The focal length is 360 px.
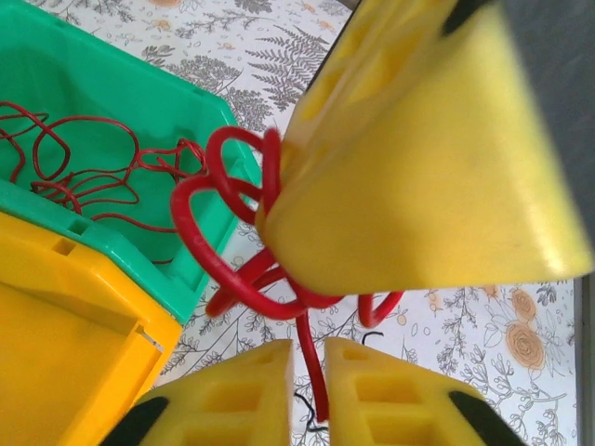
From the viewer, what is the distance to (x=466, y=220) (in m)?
0.042

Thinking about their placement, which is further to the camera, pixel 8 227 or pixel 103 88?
pixel 103 88

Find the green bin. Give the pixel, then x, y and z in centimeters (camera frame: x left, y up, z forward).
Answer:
(112, 245), at (8.1, -1.0, 15.5)

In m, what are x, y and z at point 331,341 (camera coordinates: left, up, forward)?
(-0.007, -0.028, 0.087)

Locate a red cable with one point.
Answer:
(237,280)

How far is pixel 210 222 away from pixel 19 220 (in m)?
0.094

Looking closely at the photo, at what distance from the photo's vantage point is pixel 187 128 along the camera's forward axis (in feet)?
0.781

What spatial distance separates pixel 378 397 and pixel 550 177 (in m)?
0.055

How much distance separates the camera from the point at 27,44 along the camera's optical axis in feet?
0.708

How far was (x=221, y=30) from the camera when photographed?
1.276 ft

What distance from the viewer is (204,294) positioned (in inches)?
9.39

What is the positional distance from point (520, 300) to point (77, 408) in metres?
0.350

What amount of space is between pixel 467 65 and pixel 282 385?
0.061m

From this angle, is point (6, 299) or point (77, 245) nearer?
point (77, 245)

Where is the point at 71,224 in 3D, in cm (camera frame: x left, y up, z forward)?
(9.8, 0.0, 15.3)

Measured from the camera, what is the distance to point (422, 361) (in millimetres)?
266

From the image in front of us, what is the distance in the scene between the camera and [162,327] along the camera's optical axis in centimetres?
18.0

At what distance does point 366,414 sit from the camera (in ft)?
0.193

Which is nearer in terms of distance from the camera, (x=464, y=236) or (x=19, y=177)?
(x=464, y=236)
